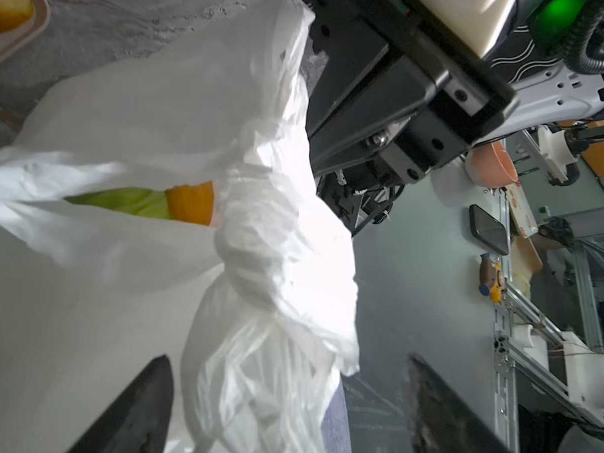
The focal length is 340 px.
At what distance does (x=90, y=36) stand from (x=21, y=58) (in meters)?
0.074

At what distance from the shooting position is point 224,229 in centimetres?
10.6

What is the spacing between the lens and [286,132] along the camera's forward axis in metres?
0.115

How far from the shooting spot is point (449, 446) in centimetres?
7.7

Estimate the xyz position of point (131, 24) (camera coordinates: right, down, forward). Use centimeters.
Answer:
(-21.1, -23.3, 38.1)

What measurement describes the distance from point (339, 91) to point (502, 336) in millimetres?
774

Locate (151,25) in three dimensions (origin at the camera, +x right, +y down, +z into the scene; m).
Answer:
(-0.193, -0.240, 0.397)

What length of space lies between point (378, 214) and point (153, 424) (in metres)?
0.520

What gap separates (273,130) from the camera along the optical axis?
4.46 inches

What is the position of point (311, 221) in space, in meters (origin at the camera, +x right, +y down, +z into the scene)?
(0.003, -0.002, 0.109)

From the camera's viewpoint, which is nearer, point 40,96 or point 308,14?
point 308,14

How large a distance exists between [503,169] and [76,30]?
854 mm

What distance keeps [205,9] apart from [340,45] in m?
0.418

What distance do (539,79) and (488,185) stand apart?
1.593 ft

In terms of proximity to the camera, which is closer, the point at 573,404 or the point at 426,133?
the point at 426,133

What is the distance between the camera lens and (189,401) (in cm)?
9.8

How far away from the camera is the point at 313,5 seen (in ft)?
0.496

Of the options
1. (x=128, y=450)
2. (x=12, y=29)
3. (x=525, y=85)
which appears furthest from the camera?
(x=525, y=85)

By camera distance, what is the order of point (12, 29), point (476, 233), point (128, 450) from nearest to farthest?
point (128, 450) < point (12, 29) < point (476, 233)

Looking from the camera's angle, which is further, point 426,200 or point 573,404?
point 573,404

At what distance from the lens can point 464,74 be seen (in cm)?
14.3

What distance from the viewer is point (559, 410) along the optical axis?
90.3cm

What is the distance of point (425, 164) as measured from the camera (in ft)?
0.590
